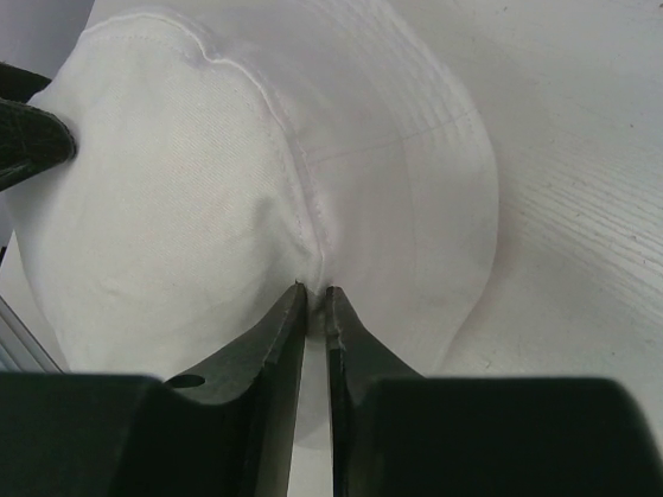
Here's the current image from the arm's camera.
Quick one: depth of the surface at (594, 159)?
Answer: approximately 279 mm
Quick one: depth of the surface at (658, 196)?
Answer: approximately 263 mm
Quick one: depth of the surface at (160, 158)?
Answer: approximately 135 mm
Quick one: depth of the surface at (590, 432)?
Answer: approximately 31 mm
